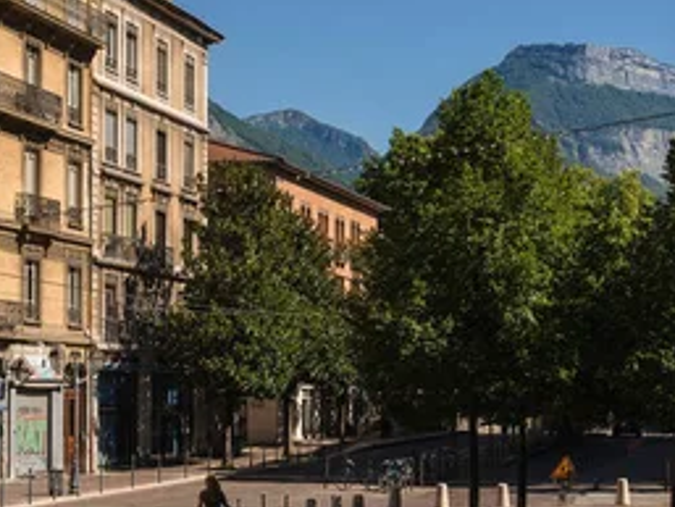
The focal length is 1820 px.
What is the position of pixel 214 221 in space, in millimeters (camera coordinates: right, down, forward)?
(-4841, -1236, 71394)

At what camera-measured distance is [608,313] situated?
40834 mm

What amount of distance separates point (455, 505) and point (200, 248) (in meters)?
27.5

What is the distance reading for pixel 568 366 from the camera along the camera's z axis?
40817mm

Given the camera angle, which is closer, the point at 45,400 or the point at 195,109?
the point at 45,400

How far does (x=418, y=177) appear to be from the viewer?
45783mm

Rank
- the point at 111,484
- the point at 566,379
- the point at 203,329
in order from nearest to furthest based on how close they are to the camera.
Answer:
the point at 566,379, the point at 111,484, the point at 203,329

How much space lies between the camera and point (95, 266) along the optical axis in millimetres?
66090

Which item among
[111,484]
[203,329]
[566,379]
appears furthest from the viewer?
[203,329]

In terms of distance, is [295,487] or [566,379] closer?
[566,379]

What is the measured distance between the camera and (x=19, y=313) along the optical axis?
58124mm

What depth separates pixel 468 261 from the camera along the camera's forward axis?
1605 inches

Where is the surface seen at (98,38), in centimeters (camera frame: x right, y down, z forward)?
(-852, -767, 6458)

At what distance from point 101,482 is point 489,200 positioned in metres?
20.1

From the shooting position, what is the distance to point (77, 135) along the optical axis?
2485 inches

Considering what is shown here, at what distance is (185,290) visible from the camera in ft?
239

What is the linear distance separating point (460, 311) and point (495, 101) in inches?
221

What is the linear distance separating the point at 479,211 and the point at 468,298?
6.51 feet

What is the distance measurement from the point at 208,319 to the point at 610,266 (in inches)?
1135

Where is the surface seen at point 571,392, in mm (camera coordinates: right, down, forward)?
(5358, 3188, 42127)

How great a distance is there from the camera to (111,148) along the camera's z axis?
67459 millimetres

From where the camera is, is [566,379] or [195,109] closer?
[566,379]

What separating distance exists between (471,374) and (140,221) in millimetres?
31632
